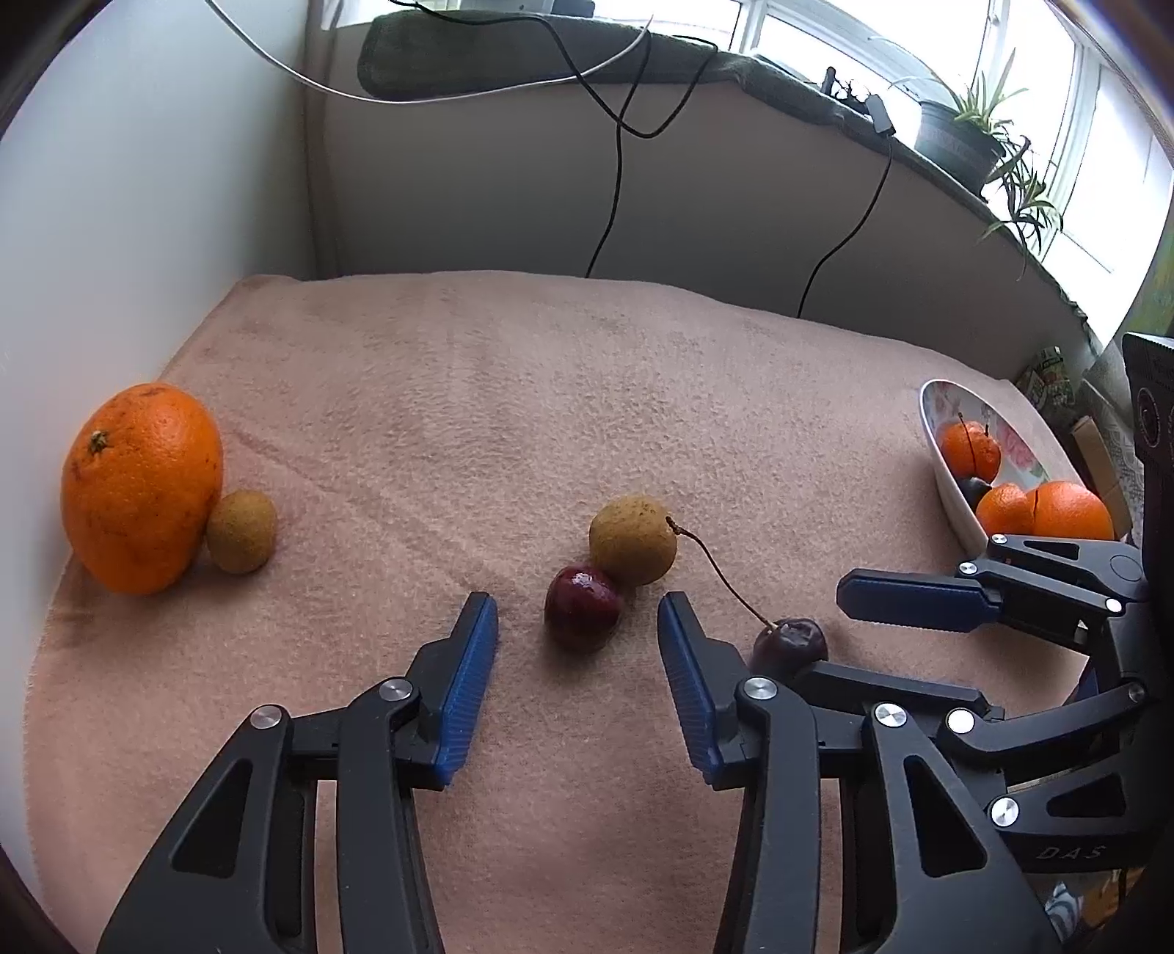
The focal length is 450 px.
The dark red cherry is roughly 2.1 centimetres across.
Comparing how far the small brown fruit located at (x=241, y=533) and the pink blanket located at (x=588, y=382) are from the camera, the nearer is the small brown fruit.
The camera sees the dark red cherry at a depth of 11.6 centimetres.
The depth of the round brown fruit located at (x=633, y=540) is 12.5 centimetres.
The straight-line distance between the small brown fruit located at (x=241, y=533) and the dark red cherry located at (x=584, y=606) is 10.6 centimetres.
